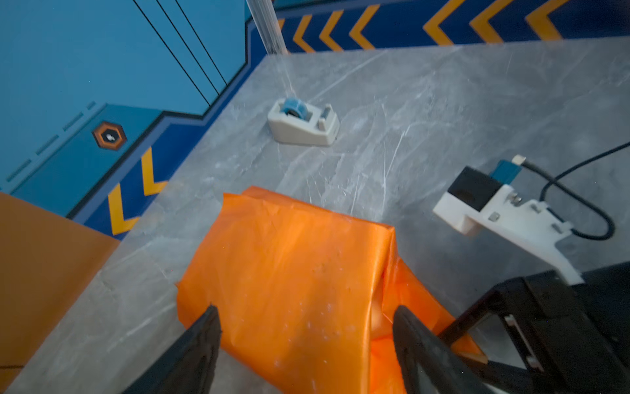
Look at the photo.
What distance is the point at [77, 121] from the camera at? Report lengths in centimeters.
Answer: 33.9 cm
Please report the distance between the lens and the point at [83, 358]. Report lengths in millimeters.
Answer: 299 mm
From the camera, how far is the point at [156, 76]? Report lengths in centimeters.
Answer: 42.0 cm
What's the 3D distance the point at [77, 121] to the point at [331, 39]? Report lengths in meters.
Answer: 0.545 m
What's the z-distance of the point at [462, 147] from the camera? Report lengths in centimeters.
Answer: 30.1 cm
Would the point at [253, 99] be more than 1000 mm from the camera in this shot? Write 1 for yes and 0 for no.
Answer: 0
